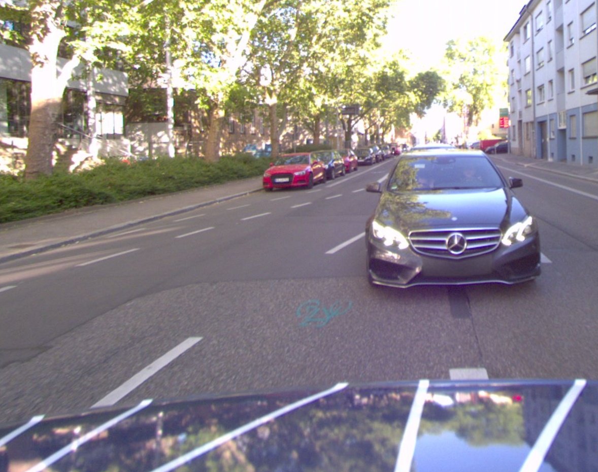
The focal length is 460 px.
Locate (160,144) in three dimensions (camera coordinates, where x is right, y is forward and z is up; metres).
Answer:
(-11.79, 46.29, 8.67)

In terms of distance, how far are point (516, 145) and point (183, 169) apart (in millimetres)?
34504

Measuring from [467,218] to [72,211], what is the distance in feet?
37.7

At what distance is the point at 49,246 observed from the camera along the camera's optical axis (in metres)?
10.3

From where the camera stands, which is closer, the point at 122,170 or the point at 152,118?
the point at 122,170

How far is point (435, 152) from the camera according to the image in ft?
39.5

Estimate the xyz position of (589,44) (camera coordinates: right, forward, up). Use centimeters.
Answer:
(1500, 1993, 974)

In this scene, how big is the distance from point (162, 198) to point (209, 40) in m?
5.97

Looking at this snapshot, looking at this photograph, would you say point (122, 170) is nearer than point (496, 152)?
Yes

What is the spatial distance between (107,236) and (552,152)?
1110 inches

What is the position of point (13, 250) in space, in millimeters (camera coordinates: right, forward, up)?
(-4764, 10105, -91)

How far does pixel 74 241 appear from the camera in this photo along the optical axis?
10728 millimetres

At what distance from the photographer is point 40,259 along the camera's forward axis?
378 inches

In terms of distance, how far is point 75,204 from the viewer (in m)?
13.4

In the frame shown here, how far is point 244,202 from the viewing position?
1623 centimetres

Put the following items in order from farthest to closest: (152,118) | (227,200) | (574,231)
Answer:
(152,118)
(227,200)
(574,231)

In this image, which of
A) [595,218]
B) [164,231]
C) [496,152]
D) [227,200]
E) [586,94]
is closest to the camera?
[595,218]

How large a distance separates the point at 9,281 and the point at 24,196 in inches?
197

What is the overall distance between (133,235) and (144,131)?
124 ft

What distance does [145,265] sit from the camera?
8110 mm

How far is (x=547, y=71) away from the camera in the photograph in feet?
92.7

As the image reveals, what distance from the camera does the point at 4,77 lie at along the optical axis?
2736 cm

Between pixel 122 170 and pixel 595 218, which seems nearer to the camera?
pixel 595 218
